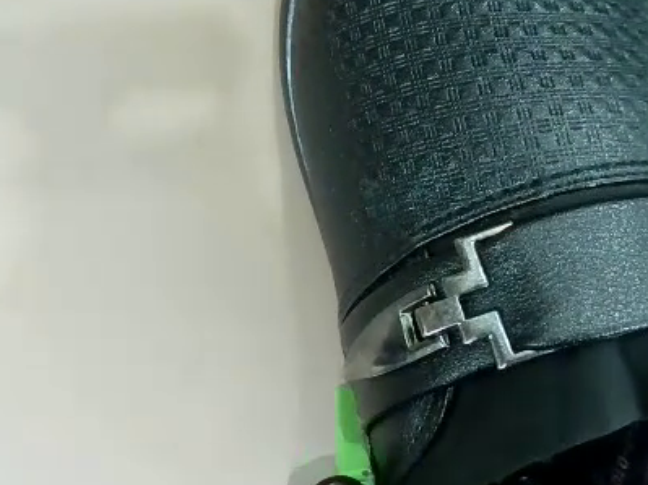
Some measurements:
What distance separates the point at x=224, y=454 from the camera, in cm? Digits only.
18.4
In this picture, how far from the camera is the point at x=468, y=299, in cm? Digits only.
9.9
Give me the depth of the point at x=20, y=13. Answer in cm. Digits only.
12.9
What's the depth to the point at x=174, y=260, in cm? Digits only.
15.9
